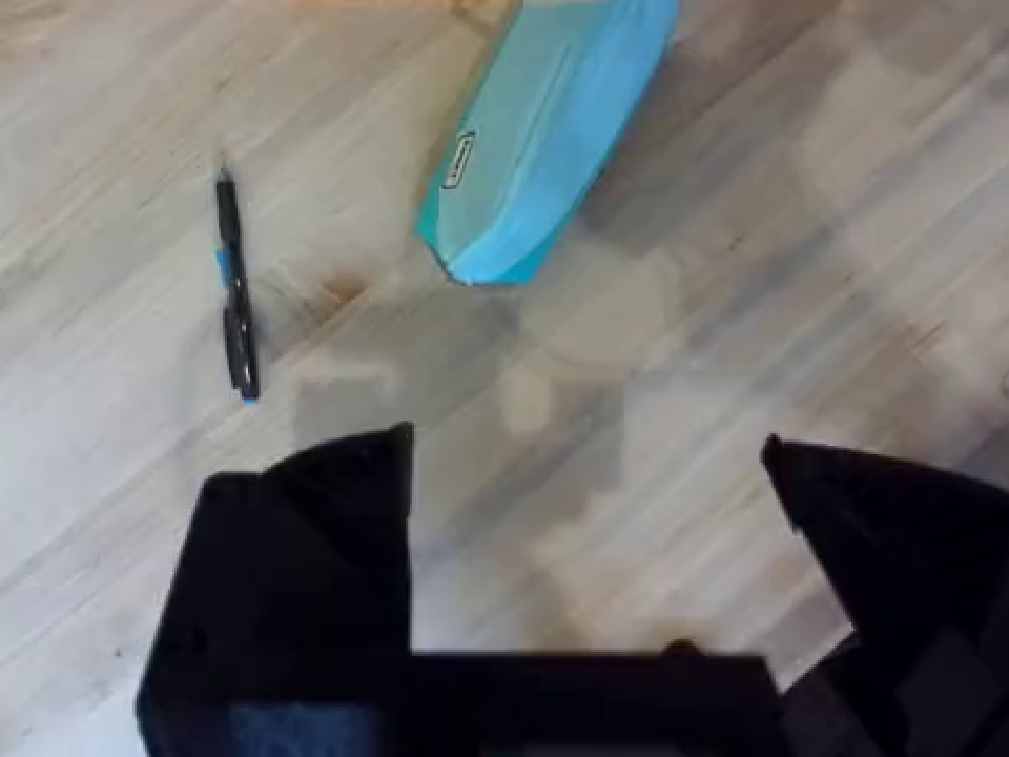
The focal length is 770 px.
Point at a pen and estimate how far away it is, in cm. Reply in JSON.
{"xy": [238, 318], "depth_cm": 43.9}
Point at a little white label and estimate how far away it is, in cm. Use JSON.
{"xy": [467, 137], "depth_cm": 41.6}
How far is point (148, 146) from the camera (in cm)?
43.6
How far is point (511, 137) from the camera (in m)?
0.38
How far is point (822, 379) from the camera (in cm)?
47.7
